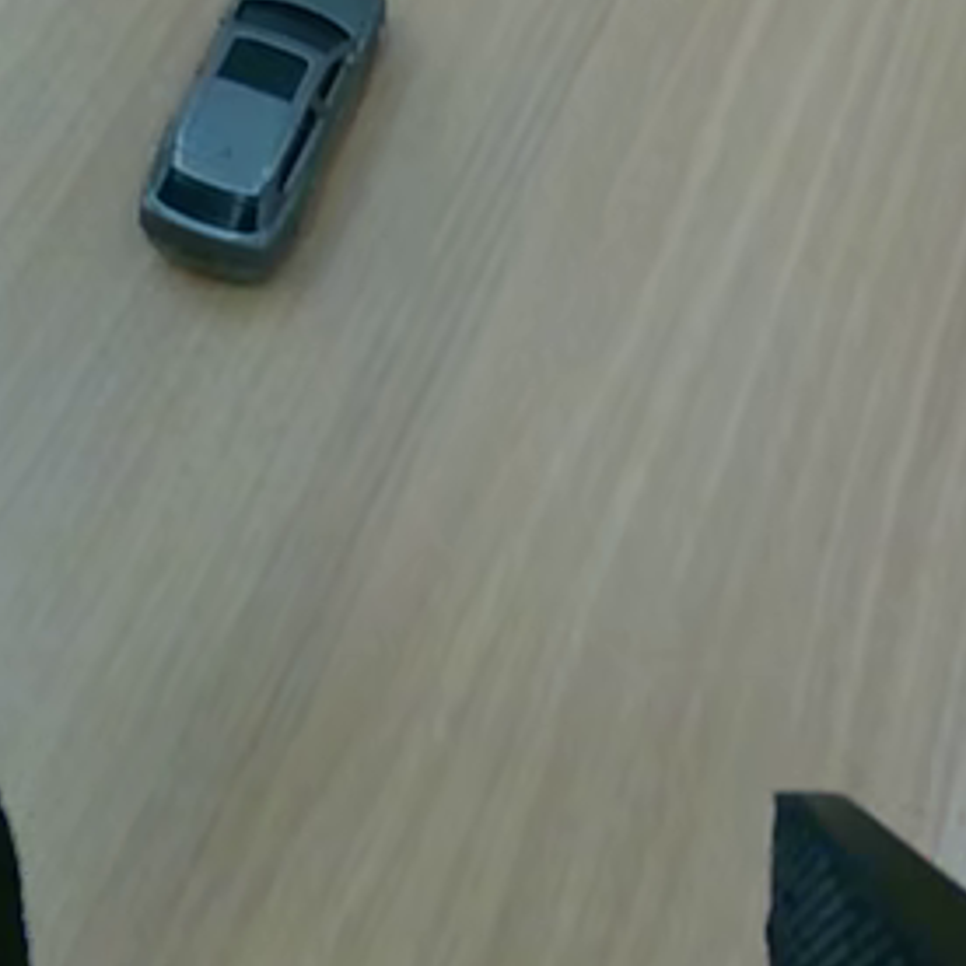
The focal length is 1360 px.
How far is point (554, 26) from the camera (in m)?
0.271
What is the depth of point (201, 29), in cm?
26.2
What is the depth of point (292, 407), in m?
0.236
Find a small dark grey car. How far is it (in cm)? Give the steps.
Location: (264, 113)
Edges: (197, 79), (331, 141)
Apparent span = √((331 − 197)² + (141 − 79)²) = 148 px
Real span ≈ 2.4 cm
Depth = focal length × real span ÷ apparent span = 1360 × 2.4 ÷ 148 = 22.1 cm
